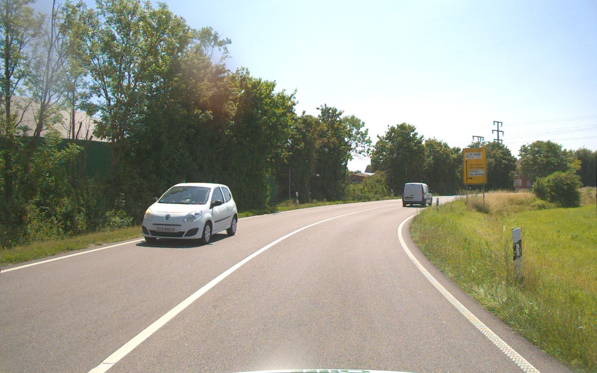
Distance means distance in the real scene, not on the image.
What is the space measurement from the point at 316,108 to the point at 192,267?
37.4 metres

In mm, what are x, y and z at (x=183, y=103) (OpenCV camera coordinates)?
(-5712, -3606, 23872)

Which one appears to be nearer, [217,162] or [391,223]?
[391,223]

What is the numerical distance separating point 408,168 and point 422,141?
4.05 meters

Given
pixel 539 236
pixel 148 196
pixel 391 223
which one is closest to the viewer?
pixel 148 196

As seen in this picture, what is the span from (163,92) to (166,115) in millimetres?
3411

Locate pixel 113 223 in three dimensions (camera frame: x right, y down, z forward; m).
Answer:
(-6.22, 1.23, 16.47)

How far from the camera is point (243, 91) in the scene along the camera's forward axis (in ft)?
92.3

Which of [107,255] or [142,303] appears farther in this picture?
[107,255]

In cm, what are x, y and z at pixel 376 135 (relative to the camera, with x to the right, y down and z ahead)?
(960, -602, 6567)

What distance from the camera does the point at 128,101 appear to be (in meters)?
19.3

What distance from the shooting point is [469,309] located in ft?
21.6

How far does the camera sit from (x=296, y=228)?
1789cm

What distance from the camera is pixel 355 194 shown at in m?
50.4

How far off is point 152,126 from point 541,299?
652 inches

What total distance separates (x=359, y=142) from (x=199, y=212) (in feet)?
122

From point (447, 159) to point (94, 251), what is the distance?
65.2 metres

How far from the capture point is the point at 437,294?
7.38 metres

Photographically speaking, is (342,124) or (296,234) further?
(342,124)

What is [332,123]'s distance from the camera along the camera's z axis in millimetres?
44645

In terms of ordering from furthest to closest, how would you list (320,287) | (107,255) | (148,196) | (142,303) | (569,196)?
(569,196) → (148,196) → (107,255) → (320,287) → (142,303)

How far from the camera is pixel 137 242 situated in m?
12.8

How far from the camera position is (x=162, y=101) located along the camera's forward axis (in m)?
20.2
